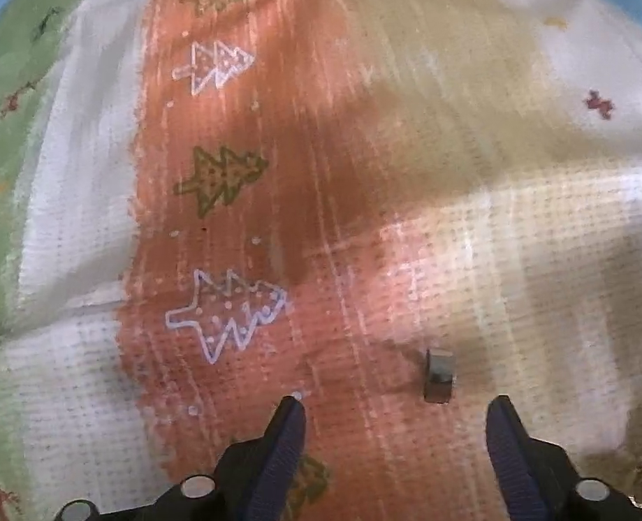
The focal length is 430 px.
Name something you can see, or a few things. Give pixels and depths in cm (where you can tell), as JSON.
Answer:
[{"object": "striped cloth", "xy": [59, 135], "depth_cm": 19.7}, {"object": "small silver ring", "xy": [439, 376]}, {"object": "gold ring", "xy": [641, 475]}]

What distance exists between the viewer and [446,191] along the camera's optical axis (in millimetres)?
155

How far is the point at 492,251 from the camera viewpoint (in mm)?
153

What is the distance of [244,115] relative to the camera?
19.0cm

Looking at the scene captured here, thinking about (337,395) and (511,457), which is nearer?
(511,457)

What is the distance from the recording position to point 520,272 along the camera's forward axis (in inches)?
6.00

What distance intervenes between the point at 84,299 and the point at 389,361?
0.12m

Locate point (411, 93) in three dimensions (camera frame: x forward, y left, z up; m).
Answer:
(0.185, -0.039, 0.078)

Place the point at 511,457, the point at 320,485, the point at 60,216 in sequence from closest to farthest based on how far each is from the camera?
the point at 511,457, the point at 320,485, the point at 60,216

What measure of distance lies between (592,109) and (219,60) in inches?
7.56

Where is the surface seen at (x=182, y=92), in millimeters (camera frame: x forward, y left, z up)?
(198, 72, 84)

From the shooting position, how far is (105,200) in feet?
0.59

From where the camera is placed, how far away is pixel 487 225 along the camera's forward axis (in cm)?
15.2

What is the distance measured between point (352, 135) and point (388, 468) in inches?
5.24

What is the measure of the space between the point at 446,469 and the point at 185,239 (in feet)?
0.43

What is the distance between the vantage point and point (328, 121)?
18.3 centimetres

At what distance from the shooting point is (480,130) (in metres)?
0.17

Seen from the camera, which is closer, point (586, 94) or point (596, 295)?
point (596, 295)
